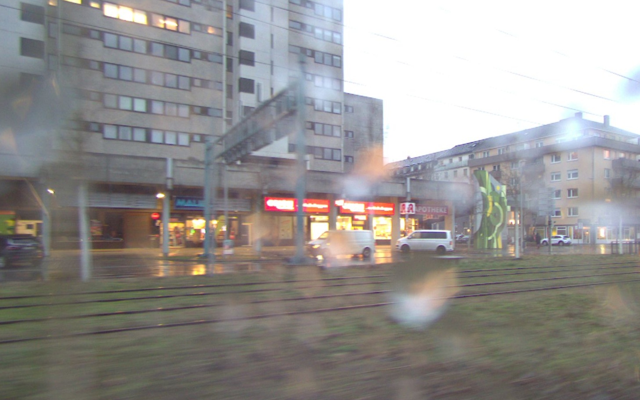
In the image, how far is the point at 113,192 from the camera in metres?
31.8

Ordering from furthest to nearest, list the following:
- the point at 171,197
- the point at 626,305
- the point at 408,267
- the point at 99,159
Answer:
the point at 171,197 > the point at 99,159 > the point at 408,267 > the point at 626,305

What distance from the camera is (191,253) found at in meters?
29.0

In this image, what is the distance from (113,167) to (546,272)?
90.0ft

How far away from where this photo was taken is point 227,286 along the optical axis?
10616mm

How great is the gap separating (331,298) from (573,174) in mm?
67806

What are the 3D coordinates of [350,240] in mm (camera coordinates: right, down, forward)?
(2224, 2841, 31164)

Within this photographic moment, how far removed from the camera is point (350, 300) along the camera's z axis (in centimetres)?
828

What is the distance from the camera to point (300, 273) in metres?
13.4

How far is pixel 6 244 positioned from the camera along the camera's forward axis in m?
22.7

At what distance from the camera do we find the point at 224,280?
11857 millimetres

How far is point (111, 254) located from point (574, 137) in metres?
63.9

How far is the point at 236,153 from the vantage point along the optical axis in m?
23.4

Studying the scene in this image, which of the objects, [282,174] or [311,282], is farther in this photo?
[282,174]

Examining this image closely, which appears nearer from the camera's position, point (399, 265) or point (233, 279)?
point (233, 279)

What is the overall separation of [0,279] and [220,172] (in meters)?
21.7

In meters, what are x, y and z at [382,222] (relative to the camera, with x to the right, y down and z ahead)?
(8.22, 2.89, 56.18)

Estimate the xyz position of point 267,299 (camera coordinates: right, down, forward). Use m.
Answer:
(-1.00, 1.86, 8.38)

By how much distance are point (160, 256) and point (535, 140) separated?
213 feet

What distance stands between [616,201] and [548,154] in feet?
147

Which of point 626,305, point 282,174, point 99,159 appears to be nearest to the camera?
point 626,305

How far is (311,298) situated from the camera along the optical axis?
854 cm

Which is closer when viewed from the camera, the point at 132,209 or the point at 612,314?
the point at 612,314
